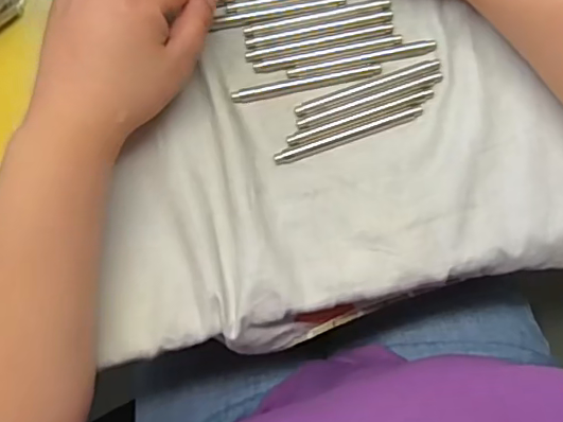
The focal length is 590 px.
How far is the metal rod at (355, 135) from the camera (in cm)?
35.8
